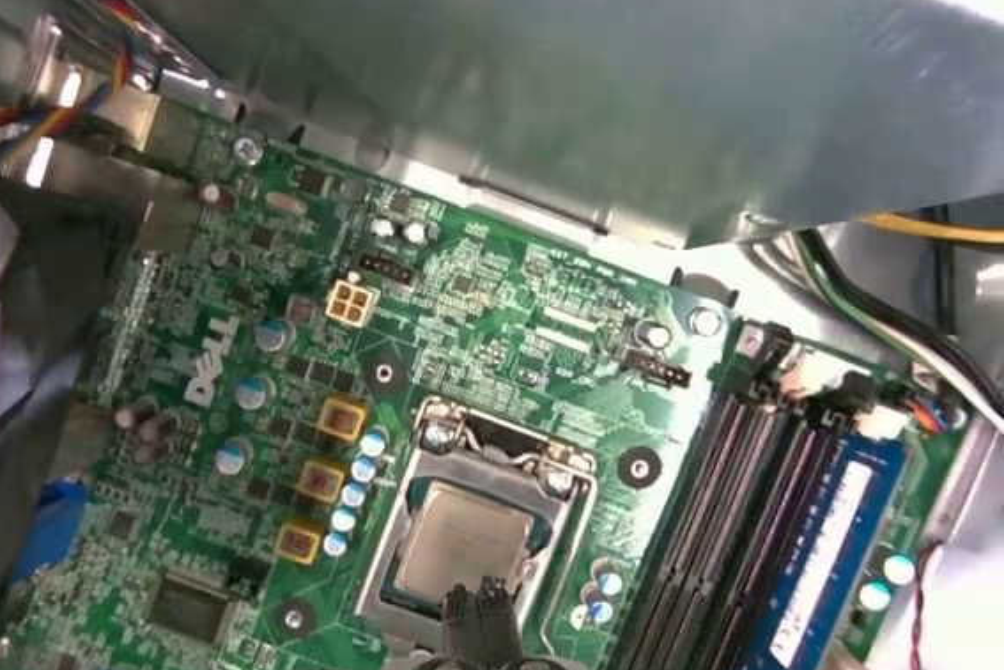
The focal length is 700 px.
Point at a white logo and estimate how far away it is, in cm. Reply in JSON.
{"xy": [215, 348], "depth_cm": 19.5}
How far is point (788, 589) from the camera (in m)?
0.181
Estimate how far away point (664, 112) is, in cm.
9.1
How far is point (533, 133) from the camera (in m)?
0.126
